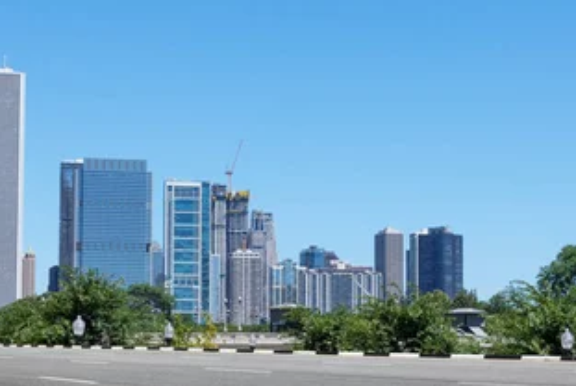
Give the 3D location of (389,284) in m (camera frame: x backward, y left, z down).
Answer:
(-35.42, -3.83, 3.46)

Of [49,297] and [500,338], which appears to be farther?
[49,297]

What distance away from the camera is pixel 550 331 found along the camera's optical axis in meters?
29.3

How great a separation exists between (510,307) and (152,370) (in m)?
16.8

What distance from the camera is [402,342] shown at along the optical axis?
1347 inches

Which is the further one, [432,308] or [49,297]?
[49,297]

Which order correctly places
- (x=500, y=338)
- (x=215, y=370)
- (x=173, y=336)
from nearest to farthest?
(x=215, y=370) → (x=500, y=338) → (x=173, y=336)

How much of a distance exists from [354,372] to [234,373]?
2.28 metres

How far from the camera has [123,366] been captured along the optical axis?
802 inches

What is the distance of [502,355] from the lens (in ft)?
95.6

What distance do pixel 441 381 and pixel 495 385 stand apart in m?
1.17

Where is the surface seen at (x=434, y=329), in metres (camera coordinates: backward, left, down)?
(-33.79, -5.26, 4.90)

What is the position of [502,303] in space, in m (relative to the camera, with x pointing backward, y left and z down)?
(-33.51, -7.66, 3.94)

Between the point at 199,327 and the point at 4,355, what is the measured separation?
72.7 ft

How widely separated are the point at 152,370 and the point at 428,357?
11.1 metres

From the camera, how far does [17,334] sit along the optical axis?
5017 cm

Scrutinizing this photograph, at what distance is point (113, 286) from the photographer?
45.5 meters

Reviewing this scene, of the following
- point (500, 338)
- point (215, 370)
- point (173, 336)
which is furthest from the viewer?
point (173, 336)

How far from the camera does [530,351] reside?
29257 mm

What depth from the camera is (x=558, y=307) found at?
2963 cm

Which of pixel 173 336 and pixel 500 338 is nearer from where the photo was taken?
pixel 500 338

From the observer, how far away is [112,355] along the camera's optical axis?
91.0ft

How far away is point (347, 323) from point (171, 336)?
30.9 feet
